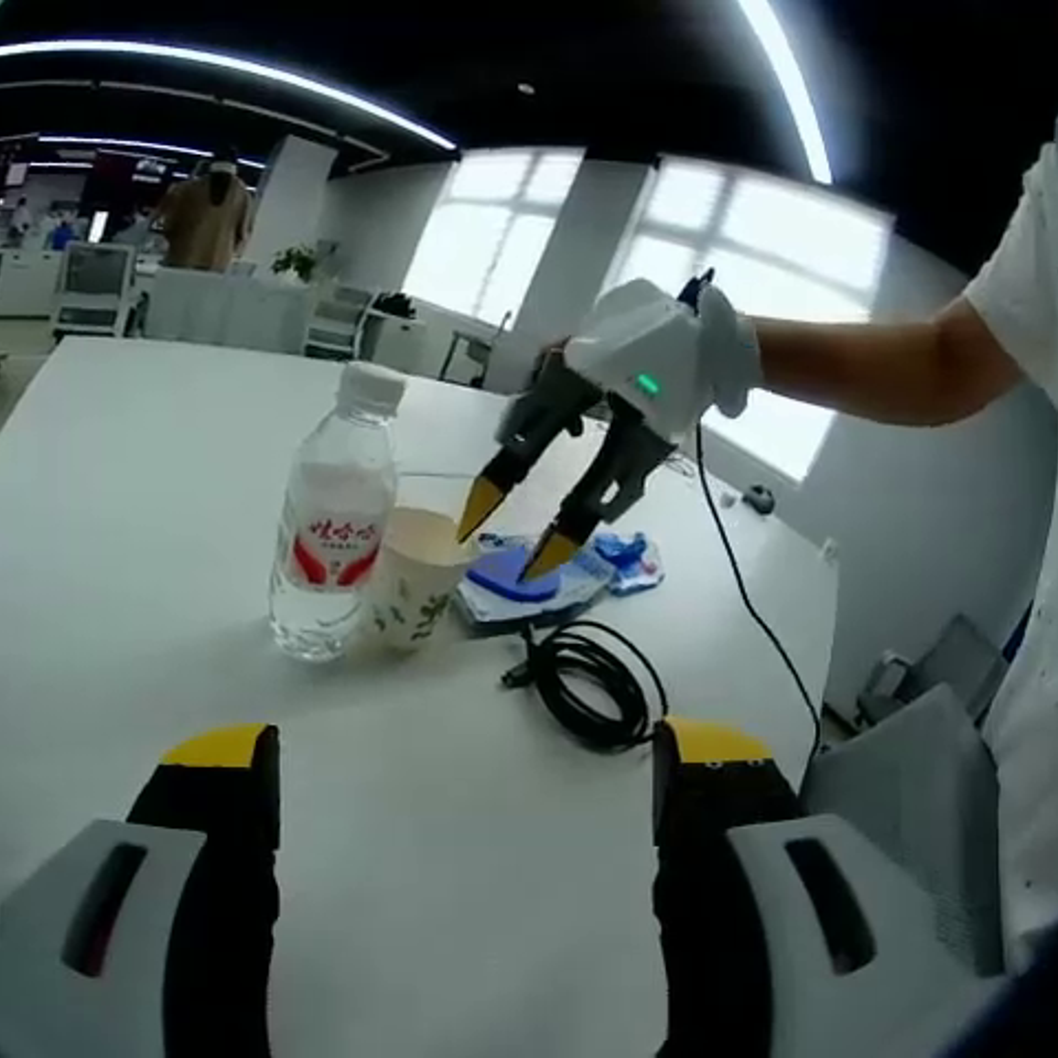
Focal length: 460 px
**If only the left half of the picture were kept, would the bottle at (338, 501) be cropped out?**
no

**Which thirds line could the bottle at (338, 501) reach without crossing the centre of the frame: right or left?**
left

